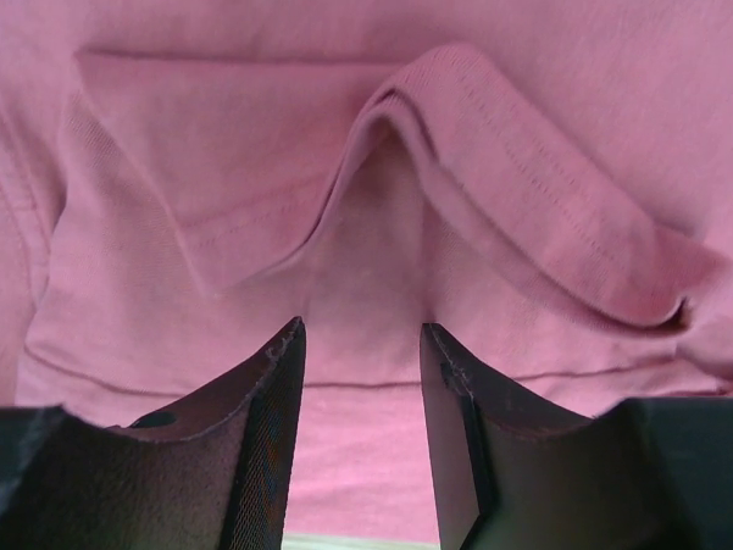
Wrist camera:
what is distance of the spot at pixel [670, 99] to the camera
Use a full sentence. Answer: The distance from the camera to the spot at pixel [670, 99] is 4.8 in.
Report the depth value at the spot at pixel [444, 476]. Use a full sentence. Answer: The image puts the spot at pixel [444, 476] at a depth of 4.0 in.
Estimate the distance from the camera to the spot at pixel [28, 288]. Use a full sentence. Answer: The spot at pixel [28, 288] appears at a camera distance of 6.3 in.
